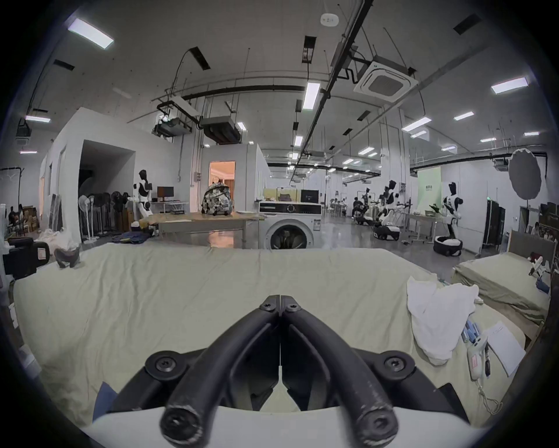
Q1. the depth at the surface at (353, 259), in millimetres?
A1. 829 mm

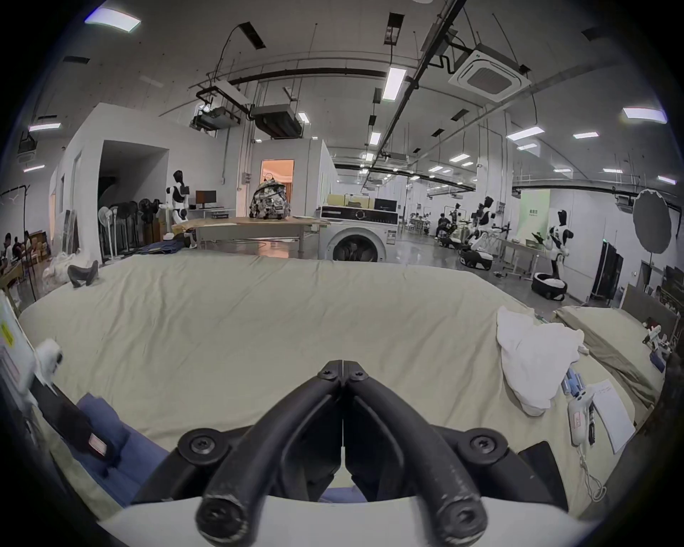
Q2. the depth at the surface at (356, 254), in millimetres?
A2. 1580 mm

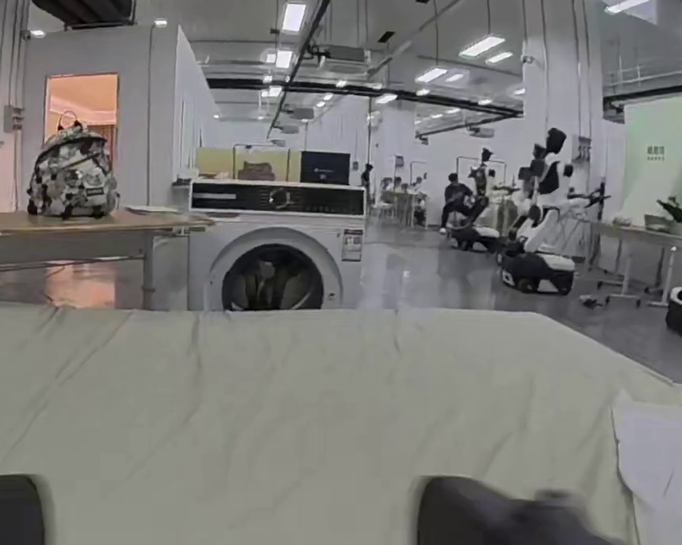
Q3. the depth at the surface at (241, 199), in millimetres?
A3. 1420 mm

